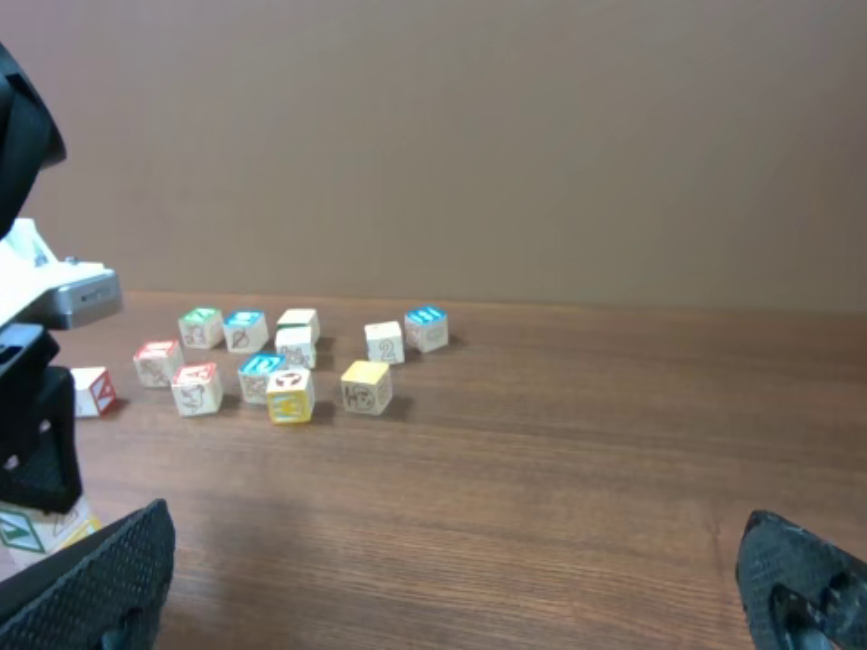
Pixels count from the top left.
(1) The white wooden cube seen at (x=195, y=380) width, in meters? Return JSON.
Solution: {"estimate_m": 0.036}
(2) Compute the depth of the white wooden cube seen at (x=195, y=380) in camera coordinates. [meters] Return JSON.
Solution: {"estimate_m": 0.460}
